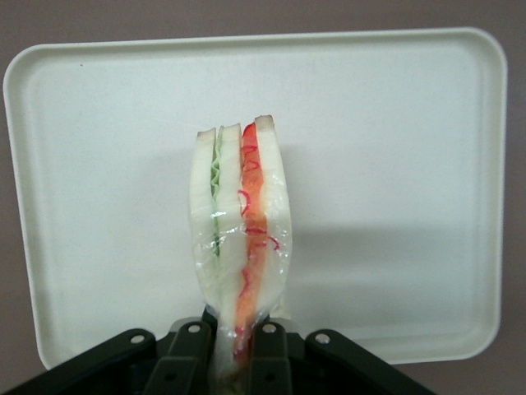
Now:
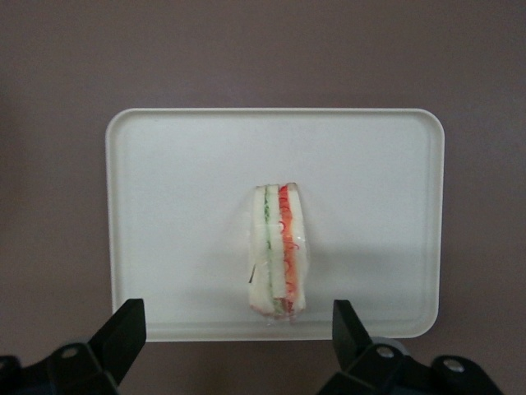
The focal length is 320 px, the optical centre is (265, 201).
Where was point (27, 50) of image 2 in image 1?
out of view
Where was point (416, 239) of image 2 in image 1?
[464, 221]
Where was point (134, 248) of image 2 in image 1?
[64, 251]
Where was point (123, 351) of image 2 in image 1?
on the gripper
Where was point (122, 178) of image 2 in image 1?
[37, 151]
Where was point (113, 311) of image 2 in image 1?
[40, 341]
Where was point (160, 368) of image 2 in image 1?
out of view
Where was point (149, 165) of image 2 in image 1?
[77, 131]
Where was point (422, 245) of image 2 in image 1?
[472, 229]
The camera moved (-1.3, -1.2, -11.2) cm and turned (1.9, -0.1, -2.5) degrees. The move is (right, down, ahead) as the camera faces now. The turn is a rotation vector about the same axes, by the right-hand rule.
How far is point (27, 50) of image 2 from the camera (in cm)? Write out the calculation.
Same point in image 1: out of view, so can't triangulate
Estimated depth ≈ 35.4 cm
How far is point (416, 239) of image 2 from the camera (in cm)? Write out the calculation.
Same point in image 1: (464, 221)
Lens distortion: small
With the camera's turn undone = (464, 221) rotated by (-1.9, 0.1, 2.5) degrees = (464, 240)
Disparity in x = 464 - 416 = 48 px
Pixels from centre = 464 - 265 = 199 px
Depth = (focal length × move right - pixels from centre × move ahead) / disparity = (320 × (-1.3) - 199 × (-11.2)) / 48 = (-416 - (-2228.8)) / 48 = 1812.8 / 48 = 37.8 cm
